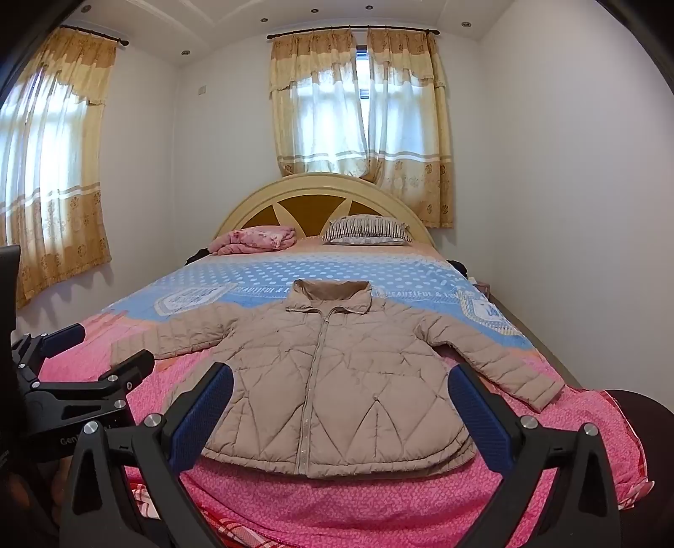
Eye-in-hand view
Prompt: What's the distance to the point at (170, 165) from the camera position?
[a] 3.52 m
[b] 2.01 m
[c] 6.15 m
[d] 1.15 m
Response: b

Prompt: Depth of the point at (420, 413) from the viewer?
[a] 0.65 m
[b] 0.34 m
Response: b

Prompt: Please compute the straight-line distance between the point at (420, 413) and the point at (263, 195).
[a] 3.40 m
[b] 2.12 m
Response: b

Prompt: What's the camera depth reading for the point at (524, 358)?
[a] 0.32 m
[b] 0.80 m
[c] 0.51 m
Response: c

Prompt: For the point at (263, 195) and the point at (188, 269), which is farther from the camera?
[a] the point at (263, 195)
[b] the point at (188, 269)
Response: a

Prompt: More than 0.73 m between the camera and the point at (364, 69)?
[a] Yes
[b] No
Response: a

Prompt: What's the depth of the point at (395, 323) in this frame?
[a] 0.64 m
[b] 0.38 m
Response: a

